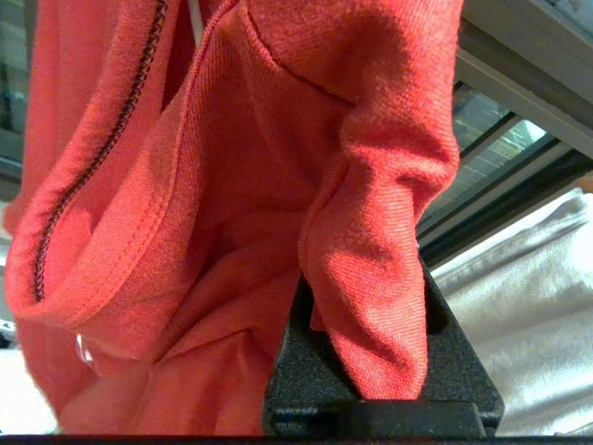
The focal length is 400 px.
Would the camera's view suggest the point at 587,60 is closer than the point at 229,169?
No

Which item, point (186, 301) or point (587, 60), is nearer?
point (186, 301)

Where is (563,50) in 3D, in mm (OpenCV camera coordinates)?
(399, -258, 572)

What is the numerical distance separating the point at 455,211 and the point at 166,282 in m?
0.932

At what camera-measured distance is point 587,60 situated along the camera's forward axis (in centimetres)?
58.4

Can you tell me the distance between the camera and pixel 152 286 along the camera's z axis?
0.410 feet

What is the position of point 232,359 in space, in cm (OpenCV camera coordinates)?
(-2.0, 4.3, 12.9)

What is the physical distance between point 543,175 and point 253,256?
841mm

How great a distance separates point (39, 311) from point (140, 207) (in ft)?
0.140

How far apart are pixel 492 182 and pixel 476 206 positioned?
0.093 meters

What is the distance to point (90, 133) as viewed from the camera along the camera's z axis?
11.8 cm

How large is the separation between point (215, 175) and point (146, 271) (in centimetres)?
3.6

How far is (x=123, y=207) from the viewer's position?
11.3 cm

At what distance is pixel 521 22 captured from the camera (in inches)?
21.39

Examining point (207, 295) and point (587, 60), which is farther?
point (587, 60)

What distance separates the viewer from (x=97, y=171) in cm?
12.3

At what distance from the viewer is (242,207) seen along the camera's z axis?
0.121 meters

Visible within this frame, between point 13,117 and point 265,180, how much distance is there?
90.9 cm

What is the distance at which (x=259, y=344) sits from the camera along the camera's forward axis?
0.126 m

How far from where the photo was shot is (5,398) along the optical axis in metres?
0.735

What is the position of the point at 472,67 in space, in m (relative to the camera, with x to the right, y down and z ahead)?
(0.260, -0.228, 0.574)
